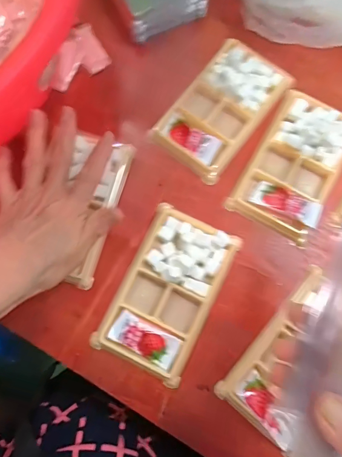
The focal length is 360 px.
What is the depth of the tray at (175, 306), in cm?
31.0
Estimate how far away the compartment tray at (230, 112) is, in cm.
34.5
